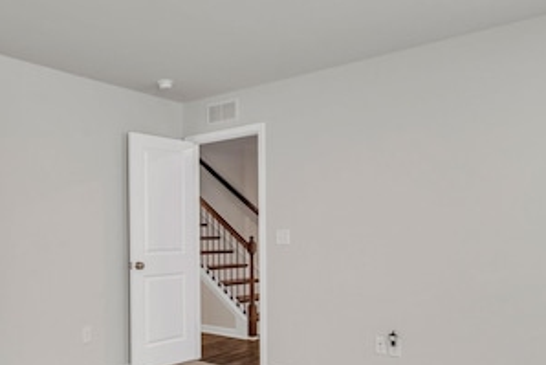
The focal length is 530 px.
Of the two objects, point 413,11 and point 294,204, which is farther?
point 294,204

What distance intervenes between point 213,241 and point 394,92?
3709mm

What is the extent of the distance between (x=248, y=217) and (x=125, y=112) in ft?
12.0

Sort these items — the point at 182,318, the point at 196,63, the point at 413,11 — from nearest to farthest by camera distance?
the point at 413,11, the point at 196,63, the point at 182,318

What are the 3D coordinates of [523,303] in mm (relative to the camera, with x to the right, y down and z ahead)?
(1462, 748, 3471)

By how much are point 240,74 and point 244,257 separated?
3398 millimetres

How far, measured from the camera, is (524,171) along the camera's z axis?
11.6 ft

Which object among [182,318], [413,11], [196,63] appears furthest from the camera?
[182,318]

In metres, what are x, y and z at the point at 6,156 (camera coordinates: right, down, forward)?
(-1.89, -0.19, 3.51)

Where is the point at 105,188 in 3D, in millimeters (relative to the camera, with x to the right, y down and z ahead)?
(-1411, 46, 4271)

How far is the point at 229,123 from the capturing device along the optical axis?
4.85 meters

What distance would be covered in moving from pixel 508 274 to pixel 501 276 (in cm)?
4

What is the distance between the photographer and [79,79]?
13.6 ft

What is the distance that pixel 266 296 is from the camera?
448cm

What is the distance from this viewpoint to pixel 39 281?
12.0ft

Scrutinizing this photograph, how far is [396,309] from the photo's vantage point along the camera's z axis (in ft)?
12.8

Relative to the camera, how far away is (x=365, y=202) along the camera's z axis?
4114mm

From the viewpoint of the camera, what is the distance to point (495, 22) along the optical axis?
11.9 ft

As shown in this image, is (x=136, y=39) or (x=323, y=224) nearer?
(x=136, y=39)

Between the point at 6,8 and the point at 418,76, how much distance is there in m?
2.71

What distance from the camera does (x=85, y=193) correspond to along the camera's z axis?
4085 millimetres

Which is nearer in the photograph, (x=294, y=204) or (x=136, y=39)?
(x=136, y=39)

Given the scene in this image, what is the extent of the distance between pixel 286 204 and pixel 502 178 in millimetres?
1562
